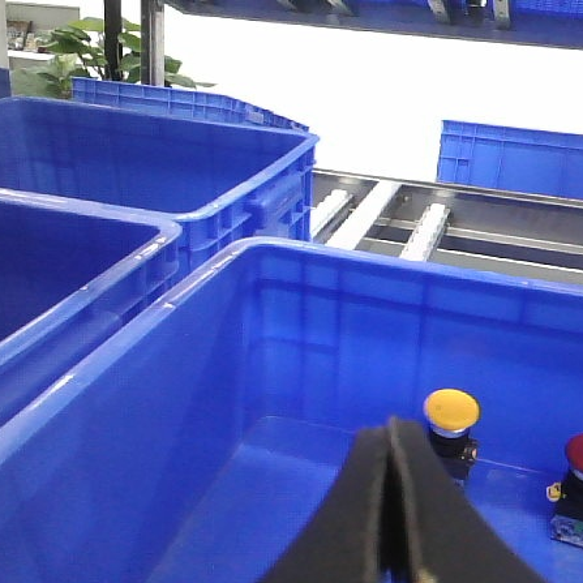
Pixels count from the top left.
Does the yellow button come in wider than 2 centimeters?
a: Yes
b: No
a
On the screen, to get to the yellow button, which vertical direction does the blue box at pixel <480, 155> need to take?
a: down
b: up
a
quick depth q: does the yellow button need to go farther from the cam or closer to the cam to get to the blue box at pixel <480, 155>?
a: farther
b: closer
a
